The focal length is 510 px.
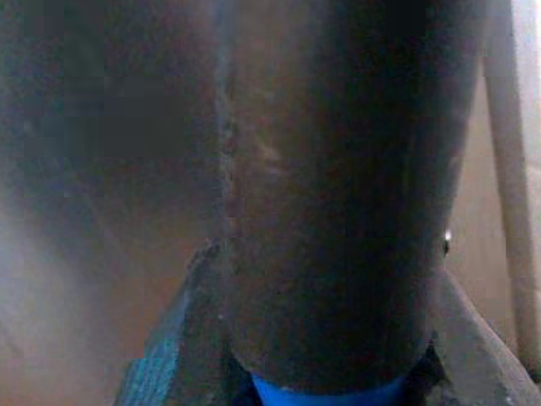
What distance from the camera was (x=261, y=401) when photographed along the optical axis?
0.062 meters

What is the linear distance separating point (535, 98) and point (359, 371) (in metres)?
0.596

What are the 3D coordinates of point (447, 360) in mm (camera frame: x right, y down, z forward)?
(22, 19, 62)

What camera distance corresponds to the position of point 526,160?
615 millimetres

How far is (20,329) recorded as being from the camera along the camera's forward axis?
367 mm

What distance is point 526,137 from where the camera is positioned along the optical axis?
1.894 ft

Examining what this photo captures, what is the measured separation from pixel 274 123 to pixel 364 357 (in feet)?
0.089

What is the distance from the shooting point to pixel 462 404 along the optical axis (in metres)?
0.058

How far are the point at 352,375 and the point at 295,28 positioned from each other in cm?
3.7

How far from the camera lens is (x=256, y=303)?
5.6 centimetres

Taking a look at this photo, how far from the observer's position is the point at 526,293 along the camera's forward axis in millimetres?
679

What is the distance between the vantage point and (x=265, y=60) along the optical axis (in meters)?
0.054

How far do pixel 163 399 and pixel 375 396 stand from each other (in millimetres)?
25

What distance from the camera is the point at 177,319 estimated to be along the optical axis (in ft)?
0.224

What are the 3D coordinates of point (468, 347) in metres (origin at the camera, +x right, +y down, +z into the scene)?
(0.025, 0.018, 0.064)

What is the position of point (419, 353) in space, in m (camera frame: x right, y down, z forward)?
(0.018, 0.018, 0.060)
